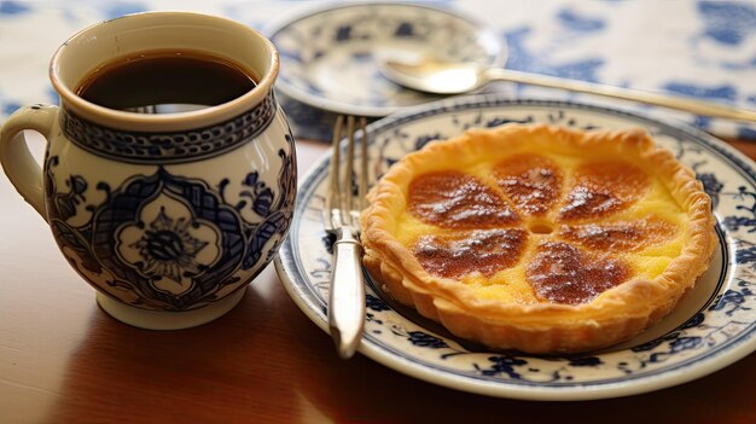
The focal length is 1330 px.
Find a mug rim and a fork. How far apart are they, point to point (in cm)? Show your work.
Mug rim: pixel (164, 117), depth ≈ 44.6 cm
Fork: pixel (345, 238), depth ≈ 51.9 cm
Gap across the image ≈ 7.2 cm
Depth gap = 51.9 − 44.6 = 7.3 cm
Distance = √(gap across the image² + depth gap²) = √(7.2² + 7.3²) = 10.3 cm
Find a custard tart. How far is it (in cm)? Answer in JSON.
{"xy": [539, 236], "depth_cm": 52.7}
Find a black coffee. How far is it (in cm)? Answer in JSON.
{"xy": [166, 82], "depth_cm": 49.5}
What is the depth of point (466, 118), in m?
0.616
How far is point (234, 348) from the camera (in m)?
0.497
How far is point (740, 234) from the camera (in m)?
0.537
